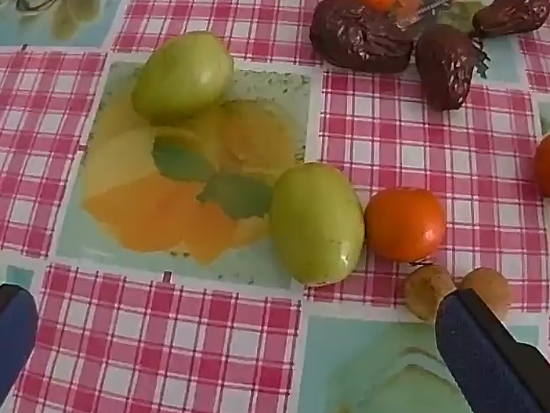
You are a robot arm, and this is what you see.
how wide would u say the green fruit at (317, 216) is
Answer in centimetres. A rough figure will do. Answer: Approx. 4 centimetres.
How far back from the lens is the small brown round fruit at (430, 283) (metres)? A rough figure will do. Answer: Approx. 0.18 metres.
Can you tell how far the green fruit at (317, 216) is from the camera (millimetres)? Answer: Approx. 185 millimetres.
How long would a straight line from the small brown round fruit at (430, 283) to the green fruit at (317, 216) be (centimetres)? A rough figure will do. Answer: Approx. 6 centimetres.
